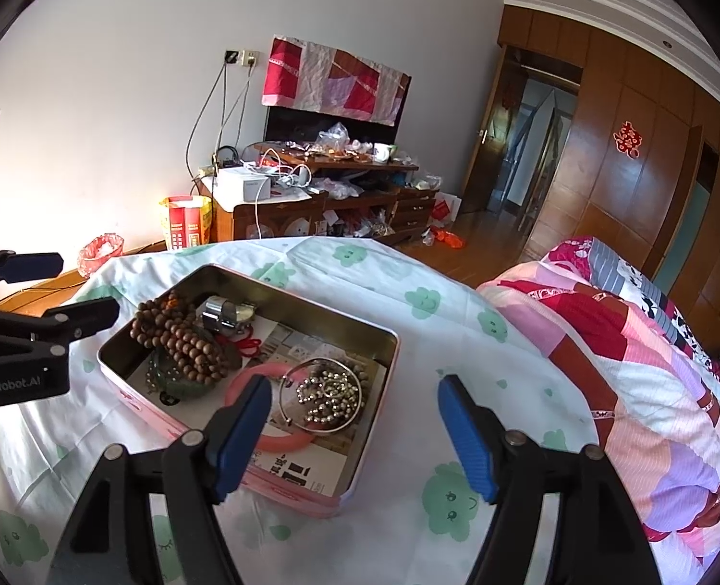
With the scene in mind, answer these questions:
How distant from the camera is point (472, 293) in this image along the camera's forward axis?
39.8 centimetres

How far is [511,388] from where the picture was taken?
0.265 metres

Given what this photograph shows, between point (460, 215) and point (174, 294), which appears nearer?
point (174, 294)

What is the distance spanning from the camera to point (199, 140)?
110.6 cm

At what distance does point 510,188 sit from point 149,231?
4771 millimetres

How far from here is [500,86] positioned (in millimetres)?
2220

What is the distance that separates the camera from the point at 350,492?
12.7 cm

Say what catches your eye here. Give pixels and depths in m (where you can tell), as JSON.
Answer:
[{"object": "pink bangle", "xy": [285, 444]}, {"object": "shiny metal watch", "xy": [222, 312], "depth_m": 0.219}, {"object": "cloud-print sheet", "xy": [438, 312], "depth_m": 0.347}, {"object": "tin box", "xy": [385, 360]}, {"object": "silver bracelet", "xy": [323, 394]}]

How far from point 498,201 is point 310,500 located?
450.1cm

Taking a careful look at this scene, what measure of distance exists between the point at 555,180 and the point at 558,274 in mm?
2214

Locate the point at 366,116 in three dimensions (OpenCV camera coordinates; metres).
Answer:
(0.042, -1.017, 1.484)

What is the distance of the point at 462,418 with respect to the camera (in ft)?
0.278

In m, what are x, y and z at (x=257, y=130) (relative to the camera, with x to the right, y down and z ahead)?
(-0.515, -0.830, 1.270)

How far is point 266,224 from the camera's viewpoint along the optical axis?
1138 millimetres

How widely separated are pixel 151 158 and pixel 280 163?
629mm

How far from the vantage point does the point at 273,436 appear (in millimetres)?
185

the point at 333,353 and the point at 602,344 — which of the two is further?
the point at 602,344

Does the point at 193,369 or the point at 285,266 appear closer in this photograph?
the point at 193,369
